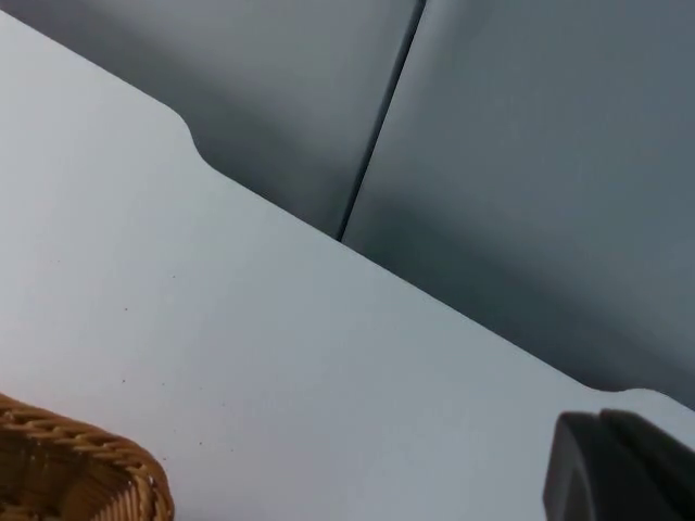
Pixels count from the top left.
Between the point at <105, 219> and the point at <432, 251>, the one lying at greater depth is the point at <432, 251>.
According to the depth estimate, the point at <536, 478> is 449 mm from the camera.
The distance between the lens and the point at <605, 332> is 526 mm.
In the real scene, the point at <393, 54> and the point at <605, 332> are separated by 272 mm, point to point.
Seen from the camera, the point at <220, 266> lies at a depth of 470 mm.
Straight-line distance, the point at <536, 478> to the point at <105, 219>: 345 mm.
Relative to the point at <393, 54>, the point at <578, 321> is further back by 93 mm.
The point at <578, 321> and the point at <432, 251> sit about 128 mm from each other.
